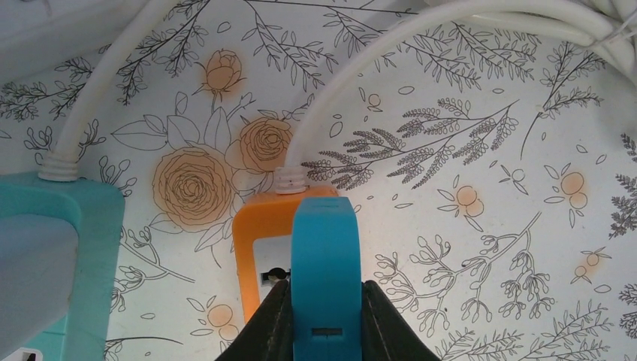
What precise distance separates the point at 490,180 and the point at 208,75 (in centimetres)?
14.8

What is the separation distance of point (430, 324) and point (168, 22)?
19.7 centimetres

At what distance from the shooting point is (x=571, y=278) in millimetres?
173

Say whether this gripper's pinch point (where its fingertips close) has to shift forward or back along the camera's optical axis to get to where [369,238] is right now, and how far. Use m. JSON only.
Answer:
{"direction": "forward", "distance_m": 0.069}

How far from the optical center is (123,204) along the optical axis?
0.505ft

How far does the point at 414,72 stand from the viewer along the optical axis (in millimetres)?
158

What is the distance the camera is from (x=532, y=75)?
16.2 centimetres

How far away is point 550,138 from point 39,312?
232 millimetres

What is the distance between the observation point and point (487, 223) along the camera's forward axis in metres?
0.167

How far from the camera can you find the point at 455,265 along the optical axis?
0.551ft

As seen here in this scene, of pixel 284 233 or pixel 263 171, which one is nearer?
pixel 284 233

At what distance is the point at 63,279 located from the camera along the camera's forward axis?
120mm

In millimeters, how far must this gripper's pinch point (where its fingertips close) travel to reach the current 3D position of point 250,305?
50

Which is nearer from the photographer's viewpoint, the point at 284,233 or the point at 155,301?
the point at 284,233

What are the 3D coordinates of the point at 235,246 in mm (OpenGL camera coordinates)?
(-34, -27, -130)

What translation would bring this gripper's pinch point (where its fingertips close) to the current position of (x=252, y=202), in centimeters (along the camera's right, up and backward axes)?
(-2.9, 2.5, -3.8)

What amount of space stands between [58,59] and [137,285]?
4.29 inches

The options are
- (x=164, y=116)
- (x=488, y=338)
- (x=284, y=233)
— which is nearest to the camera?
(x=284, y=233)

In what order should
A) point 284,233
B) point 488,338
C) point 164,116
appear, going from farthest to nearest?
point 488,338 > point 164,116 > point 284,233

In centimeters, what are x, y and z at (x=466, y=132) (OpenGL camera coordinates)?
(7.3, 2.3, -16.2)

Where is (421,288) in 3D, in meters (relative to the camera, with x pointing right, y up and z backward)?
(0.052, -0.056, -0.168)

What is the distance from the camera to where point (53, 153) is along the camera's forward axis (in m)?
0.137

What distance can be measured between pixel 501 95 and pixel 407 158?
0.187ft

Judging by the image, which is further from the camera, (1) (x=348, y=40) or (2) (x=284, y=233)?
(1) (x=348, y=40)

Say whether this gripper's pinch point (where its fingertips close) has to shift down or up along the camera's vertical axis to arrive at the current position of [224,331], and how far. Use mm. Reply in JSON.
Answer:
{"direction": "down", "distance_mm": 42}

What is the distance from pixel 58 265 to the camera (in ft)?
0.382

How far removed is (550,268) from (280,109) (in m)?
0.164
